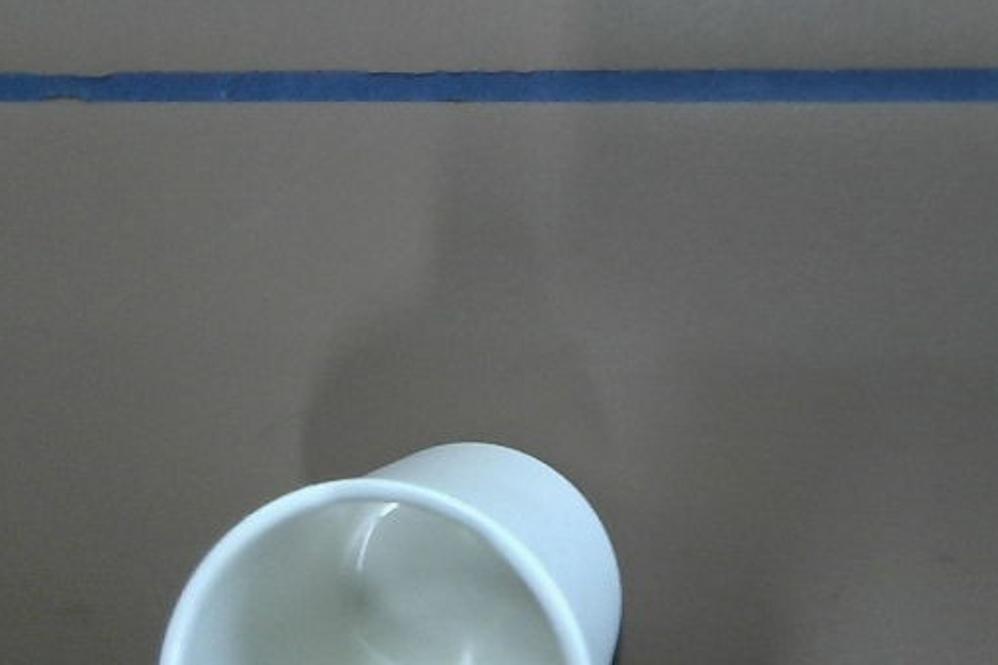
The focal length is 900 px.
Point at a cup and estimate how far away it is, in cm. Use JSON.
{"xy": [433, 597], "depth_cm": 27.5}
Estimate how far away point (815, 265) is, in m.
0.268
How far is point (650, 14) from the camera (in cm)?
27.7
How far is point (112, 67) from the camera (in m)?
0.296
